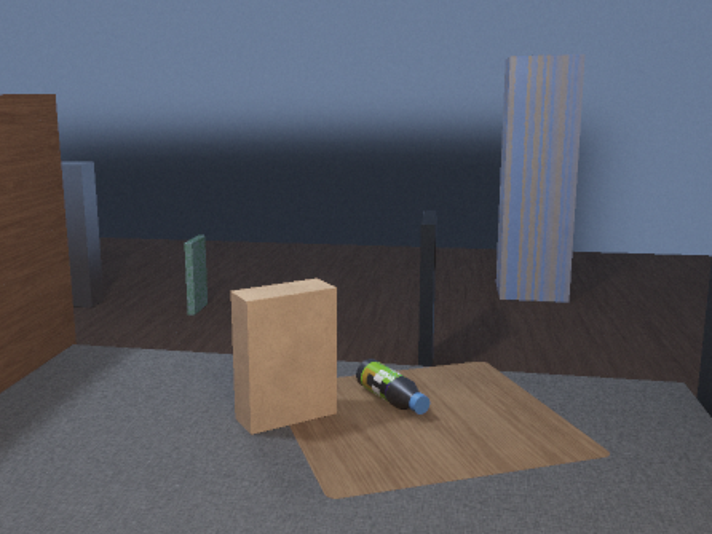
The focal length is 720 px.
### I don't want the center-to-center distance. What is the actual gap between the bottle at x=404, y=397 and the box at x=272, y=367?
3.0 inches.

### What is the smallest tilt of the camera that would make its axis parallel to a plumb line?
76°.

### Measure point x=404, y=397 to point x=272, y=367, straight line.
8.6 inches.

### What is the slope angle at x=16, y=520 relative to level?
0°.

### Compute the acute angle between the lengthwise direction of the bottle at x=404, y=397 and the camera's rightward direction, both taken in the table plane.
58°.

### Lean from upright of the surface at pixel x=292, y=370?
0°.

